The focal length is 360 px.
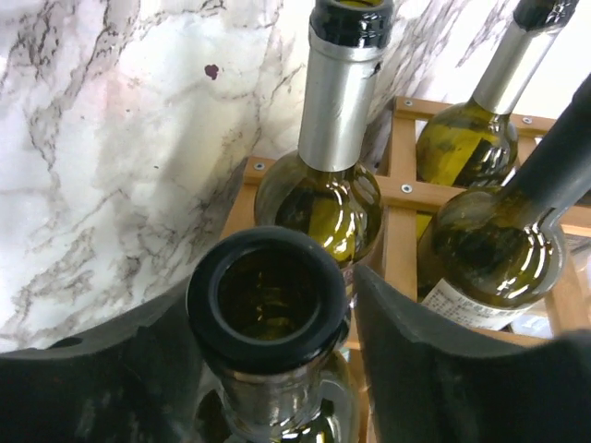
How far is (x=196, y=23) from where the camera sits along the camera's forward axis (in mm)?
176

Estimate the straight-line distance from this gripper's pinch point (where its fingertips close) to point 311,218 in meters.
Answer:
0.04

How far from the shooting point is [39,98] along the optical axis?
0.517 feet

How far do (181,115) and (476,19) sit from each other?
10.82 inches

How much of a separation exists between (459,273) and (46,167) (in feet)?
0.70

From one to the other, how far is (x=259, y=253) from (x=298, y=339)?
30 mm

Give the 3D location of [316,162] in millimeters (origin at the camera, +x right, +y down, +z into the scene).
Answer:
(8, -28, 164)

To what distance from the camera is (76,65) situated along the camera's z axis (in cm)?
15.7

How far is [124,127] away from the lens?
191 millimetres

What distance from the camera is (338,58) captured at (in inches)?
4.86

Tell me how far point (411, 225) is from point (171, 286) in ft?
0.70

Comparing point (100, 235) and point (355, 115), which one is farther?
point (100, 235)

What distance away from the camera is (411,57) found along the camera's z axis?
297mm

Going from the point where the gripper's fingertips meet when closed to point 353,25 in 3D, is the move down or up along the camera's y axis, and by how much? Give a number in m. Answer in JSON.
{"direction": "up", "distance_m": 0.083}

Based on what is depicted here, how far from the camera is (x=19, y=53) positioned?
0.14 metres

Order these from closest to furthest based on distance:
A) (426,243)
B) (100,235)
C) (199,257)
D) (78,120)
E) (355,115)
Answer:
(355,115), (78,120), (426,243), (100,235), (199,257)

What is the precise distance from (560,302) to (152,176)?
251mm

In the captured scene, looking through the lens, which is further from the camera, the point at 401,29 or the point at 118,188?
the point at 401,29

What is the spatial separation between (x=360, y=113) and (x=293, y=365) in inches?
3.91

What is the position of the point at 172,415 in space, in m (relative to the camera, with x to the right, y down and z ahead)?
(-0.032, 0.048, 0.090)

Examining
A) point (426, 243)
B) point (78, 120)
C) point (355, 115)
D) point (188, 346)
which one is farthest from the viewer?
point (426, 243)

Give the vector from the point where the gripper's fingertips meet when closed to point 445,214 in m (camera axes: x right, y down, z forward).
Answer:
(0.085, -0.025, 0.046)

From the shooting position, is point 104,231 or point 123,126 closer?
point 123,126

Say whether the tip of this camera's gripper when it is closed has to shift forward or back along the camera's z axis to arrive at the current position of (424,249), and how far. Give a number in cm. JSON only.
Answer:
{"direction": "forward", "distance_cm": 5.1}

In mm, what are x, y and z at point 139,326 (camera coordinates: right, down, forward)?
(-37, 24, 84)

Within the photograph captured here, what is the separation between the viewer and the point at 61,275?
23.6 cm

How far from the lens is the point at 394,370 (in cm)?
8.0
